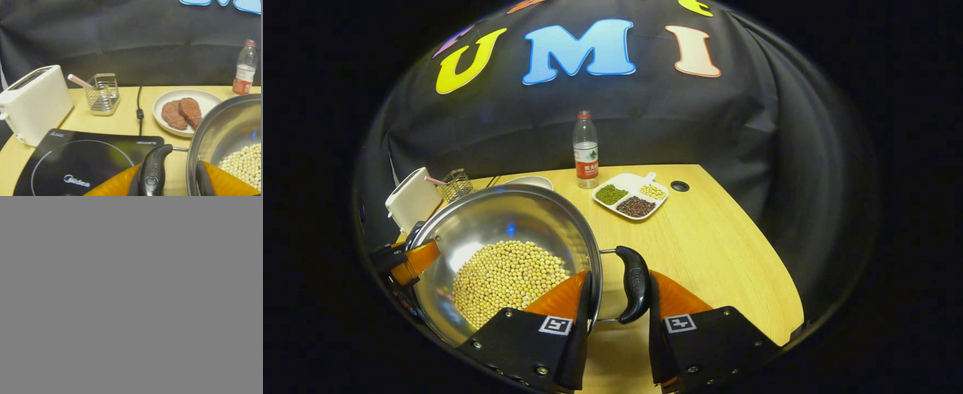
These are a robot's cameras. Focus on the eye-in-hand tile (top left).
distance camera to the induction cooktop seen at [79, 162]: 0.244 meters
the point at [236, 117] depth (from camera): 0.186 meters
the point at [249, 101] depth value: 0.180 meters
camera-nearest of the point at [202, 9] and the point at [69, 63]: the point at [202, 9]
